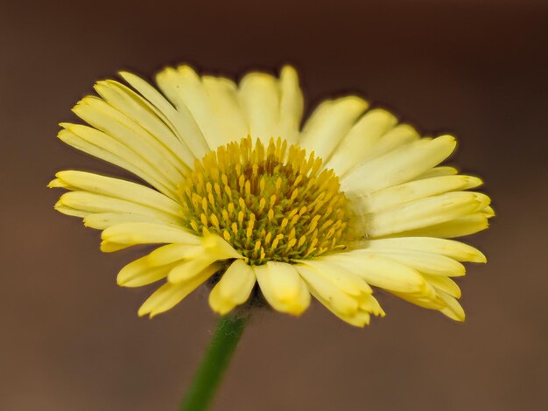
Looking through the camera, the point at column 360, row 120 is about 12.6 centimeters away.
Looking through the camera, the pale yellow petal at column 422, row 213 is about 11.2 centimeters away.
Looking through the camera, the yellow petal at column 174, row 293 is about 9.5 centimeters away.
Looking through the camera, the yellow flower at column 270, row 195 is about 11.2 centimeters away.
Looking through the camera, the yellow disc floret is about 11.1 centimeters away.
Looking through the camera, the point at column 236, row 133 is about 12.4 centimeters away.
